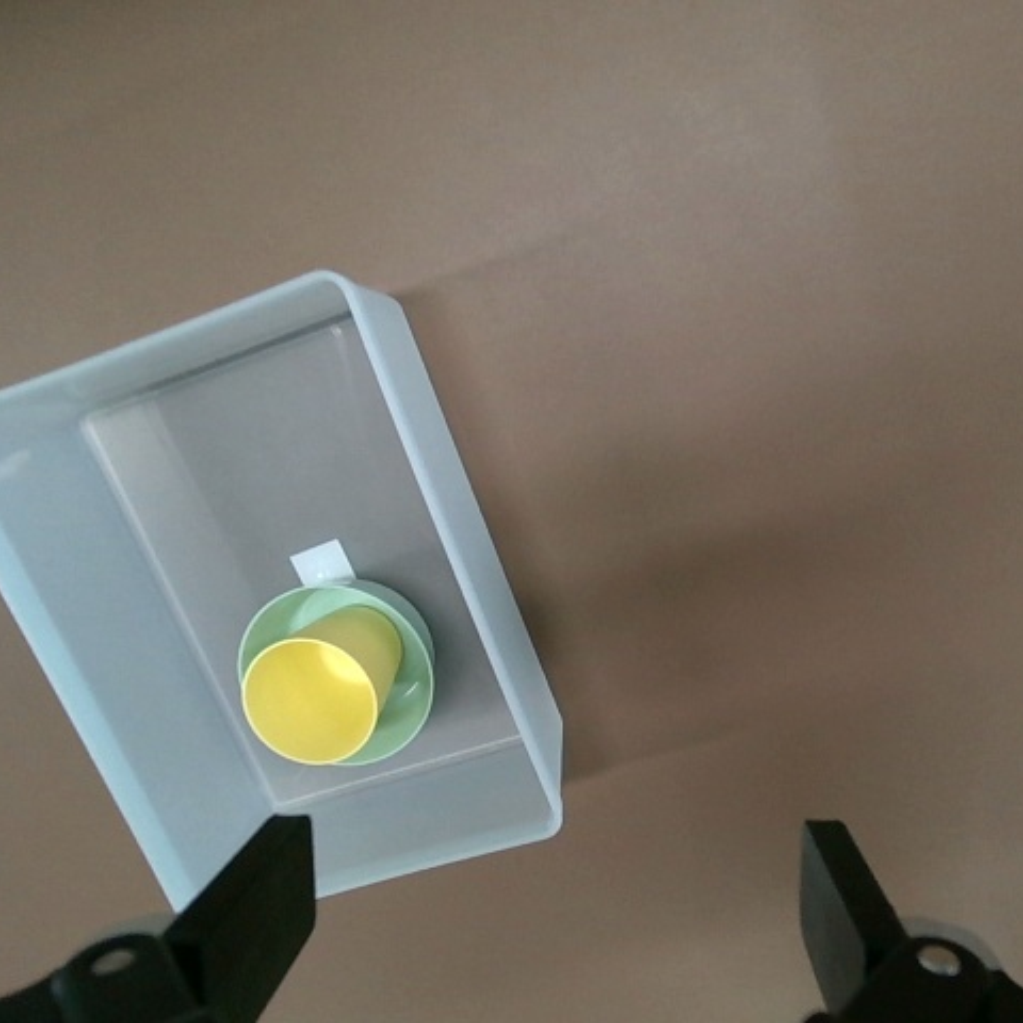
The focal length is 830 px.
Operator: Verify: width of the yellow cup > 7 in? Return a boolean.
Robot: False
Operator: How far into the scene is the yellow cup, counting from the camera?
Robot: 18.0 in
